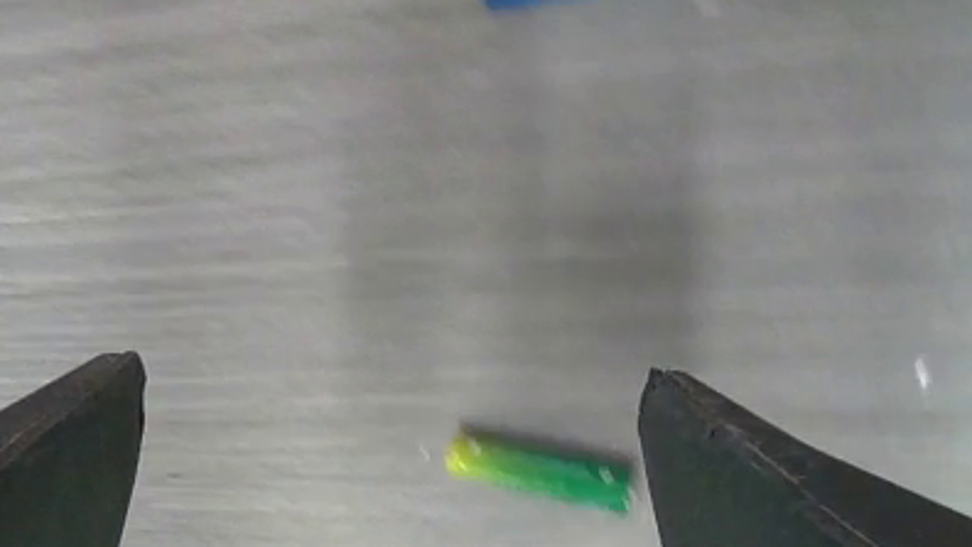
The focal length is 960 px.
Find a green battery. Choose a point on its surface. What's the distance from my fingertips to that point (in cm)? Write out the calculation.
Where the fingertips would meet: at (388, 390), depth ≈ 14.9 cm
Green battery: at (595, 481), depth ≈ 22.0 cm
Forward = object depth - fingertip depth = 22.0 - 14.9 = 7.1 cm
Right of the fingertips ≈ 4.6 cm
Down from the fingertips ≈ 3.0 cm
Distance = √(forward² + right² + down²) = √(7.1² + 4.6² + 3.0²) = 9.0 cm
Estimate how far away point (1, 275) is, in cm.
27.3
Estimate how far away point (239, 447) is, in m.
0.25
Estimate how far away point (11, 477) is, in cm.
10.2
